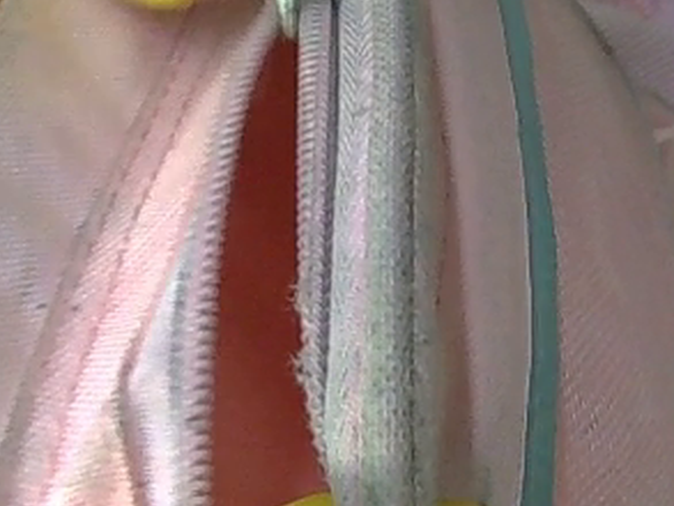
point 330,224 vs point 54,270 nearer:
point 330,224
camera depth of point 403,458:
7.5 cm
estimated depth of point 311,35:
9.9 cm
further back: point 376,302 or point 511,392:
point 511,392
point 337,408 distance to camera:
7.7 cm
